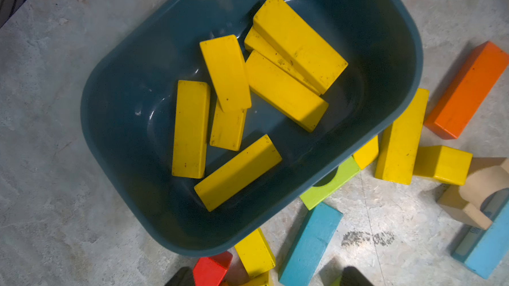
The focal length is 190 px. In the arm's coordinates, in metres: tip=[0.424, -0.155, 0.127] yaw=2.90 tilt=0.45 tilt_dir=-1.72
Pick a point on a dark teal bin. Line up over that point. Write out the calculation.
Dark teal bin: pixel (120, 108)
Spot straight below the gripper: (272, 210)
Gap right in the picture ≈ -0.131 m
Gap up in the picture ≈ 0.094 m
Picture right, in the arm's axes = (cos(yaw), sin(yaw)) = (cos(2.90), sin(2.90)) = (-0.971, 0.239)
Picture up, in the arm's axes = (-sin(yaw), cos(yaw)) = (-0.239, -0.971)
Move = gap right × picture right + gap up × picture up = -0.131 × (-0.971, 0.239) + 0.094 × (-0.239, -0.971) = (0.105, -0.123) m
Target = tip + move = (0.424, -0.155) + (0.105, -0.123) = (0.529, -0.278) m
Distance to move = √(0.105² + (-0.123)²) = 0.162 m
Lined up before moving (within 0.02 m)? 0.162 ≥ 0.02, so no
